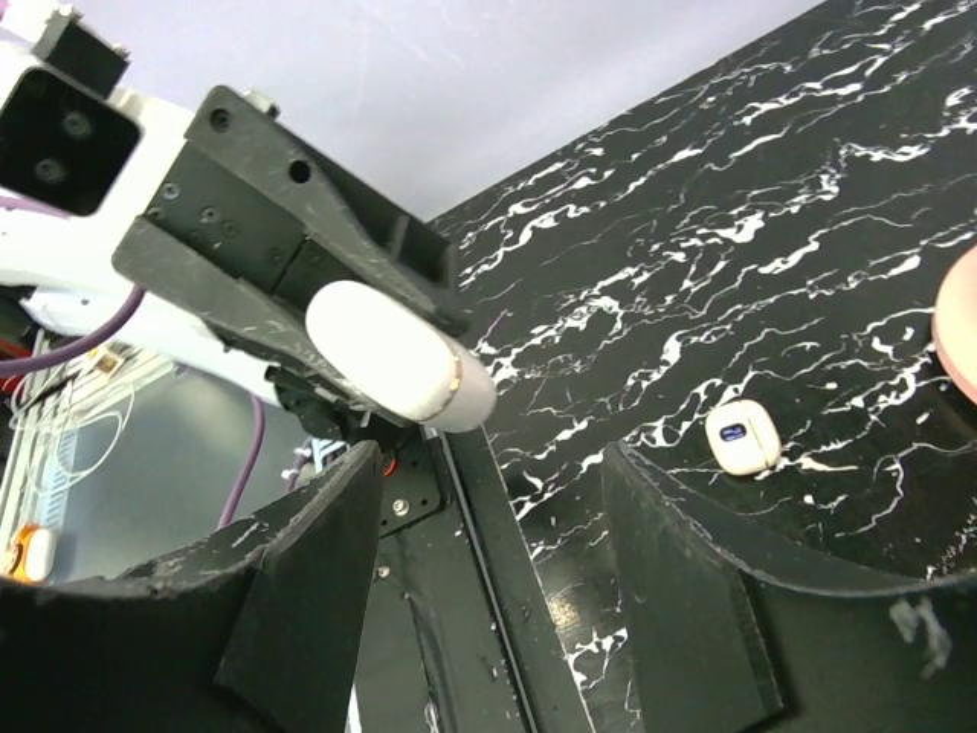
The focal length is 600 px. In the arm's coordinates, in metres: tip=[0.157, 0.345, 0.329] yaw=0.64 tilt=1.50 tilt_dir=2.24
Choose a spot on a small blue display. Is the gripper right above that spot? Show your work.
Small blue display: at (735, 431)
Spot straight below the gripper: (672, 666)
Gap right in the image ≈ 0.073 m
Gap up in the image ≈ 0.144 m
Image right, in the arm's axes = (cos(yaw), sin(yaw)) = (cos(0.64), sin(0.64)) = (0.802, 0.597)
Image up, in the arm's axes = (-sin(yaw), cos(yaw)) = (-0.597, 0.802)
Move = gap right × image right + gap up × image up = 0.073 × (0.802, 0.597) + 0.144 × (-0.597, 0.802) = (-0.027, 0.159) m
Goal = tip + move = (0.157, 0.345) + (-0.027, 0.159) = (0.130, 0.504) m
Length of the move = √((-0.027)² + 0.159²) = 0.161 m
Lined up (within 0.02 m)? 0.161 ≥ 0.02, so no
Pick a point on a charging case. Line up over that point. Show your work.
Charging case: at (954, 319)
Spot straight below the gripper: (672, 666)
Gap right in the image ≈ 0.229 m
Gap up in the image ≈ 0.192 m
Image right, in the arm's axes = (cos(yaw), sin(yaw)) = (cos(0.64), sin(0.64)) = (0.802, 0.597)
Image up, in the arm's axes = (-sin(yaw), cos(yaw)) = (-0.597, 0.802)
Move = gap right × image right + gap up × image up = 0.229 × (0.802, 0.597) + 0.192 × (-0.597, 0.802) = (0.069, 0.291) m
Goal = tip + move = (0.157, 0.345) + (0.069, 0.291) = (0.226, 0.636) m
Length of the move = √(0.069² + 0.291²) = 0.299 m
Lined up to begin with (within 0.02 m)? 0.299 ≥ 0.02, so no
